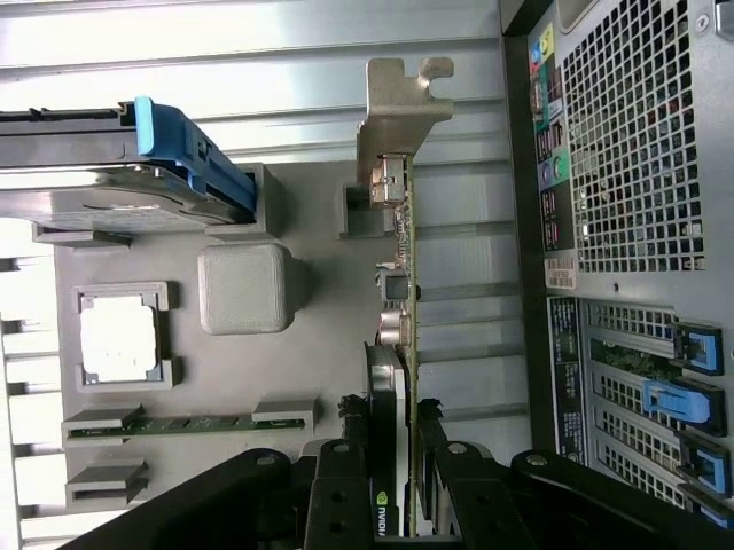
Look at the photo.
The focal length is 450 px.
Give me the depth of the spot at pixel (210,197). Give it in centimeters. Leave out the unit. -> 18.3
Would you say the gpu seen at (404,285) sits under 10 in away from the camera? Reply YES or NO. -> YES.
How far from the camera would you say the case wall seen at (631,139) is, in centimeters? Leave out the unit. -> 18.4
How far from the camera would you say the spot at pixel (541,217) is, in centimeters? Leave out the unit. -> 27.3
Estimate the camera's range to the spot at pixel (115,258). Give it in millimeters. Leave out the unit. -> 279
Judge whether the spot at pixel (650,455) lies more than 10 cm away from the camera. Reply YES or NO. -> YES.
